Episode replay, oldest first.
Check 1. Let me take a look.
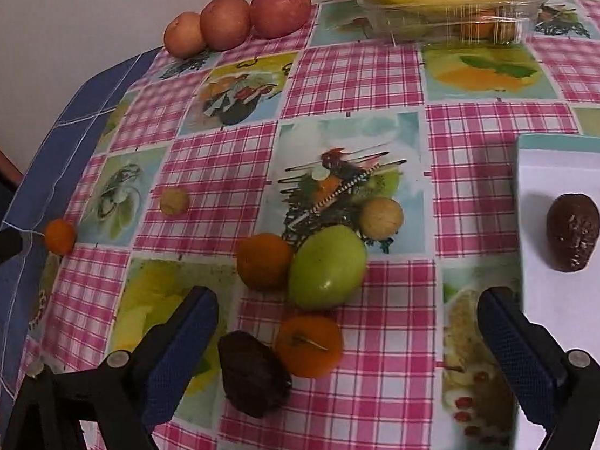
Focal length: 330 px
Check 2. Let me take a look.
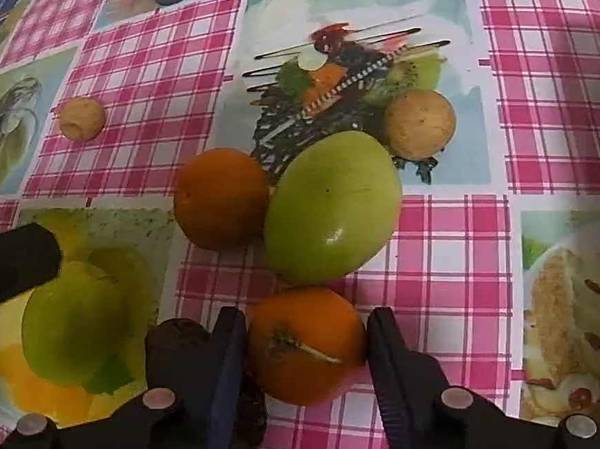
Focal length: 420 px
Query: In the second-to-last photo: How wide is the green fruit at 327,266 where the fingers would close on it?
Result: The green fruit at 327,266 is approximately 4.0 centimetres in width.
